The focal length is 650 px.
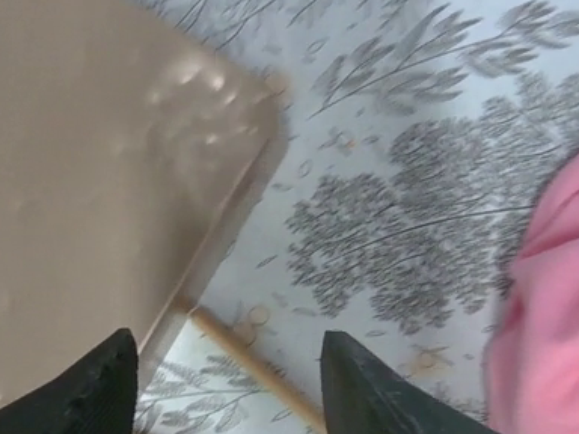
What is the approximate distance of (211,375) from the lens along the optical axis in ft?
0.912

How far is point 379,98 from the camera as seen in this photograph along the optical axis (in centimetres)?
27.3

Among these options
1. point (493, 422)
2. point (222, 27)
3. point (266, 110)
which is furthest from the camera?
point (222, 27)

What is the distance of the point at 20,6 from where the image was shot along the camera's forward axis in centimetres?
21.6

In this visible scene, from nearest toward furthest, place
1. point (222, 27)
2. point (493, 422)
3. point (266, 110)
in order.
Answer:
point (266, 110) → point (493, 422) → point (222, 27)

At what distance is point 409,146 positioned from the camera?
10.72 inches

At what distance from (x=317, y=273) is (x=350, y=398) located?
165mm

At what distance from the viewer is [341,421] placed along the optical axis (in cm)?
11.9

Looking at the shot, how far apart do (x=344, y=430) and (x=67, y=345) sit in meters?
0.133

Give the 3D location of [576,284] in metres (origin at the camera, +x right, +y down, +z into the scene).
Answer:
(0.095, 0.023, 0.224)

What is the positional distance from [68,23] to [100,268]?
0.082 metres

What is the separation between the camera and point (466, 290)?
0.885 feet

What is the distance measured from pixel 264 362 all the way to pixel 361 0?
0.155 m

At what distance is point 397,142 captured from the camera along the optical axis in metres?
0.273

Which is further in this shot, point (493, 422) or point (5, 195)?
point (493, 422)

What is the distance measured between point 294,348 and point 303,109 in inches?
3.95

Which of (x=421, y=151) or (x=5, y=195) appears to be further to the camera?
(x=421, y=151)

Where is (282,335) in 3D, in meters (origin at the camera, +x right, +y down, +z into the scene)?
(-0.003, 0.051, 0.276)

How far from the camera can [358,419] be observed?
0.104m

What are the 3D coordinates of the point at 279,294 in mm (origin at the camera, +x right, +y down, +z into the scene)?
(-5, 33, 276)

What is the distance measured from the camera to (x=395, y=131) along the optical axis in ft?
0.895

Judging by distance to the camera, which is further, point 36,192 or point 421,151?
point 421,151

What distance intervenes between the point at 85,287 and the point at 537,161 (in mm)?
180
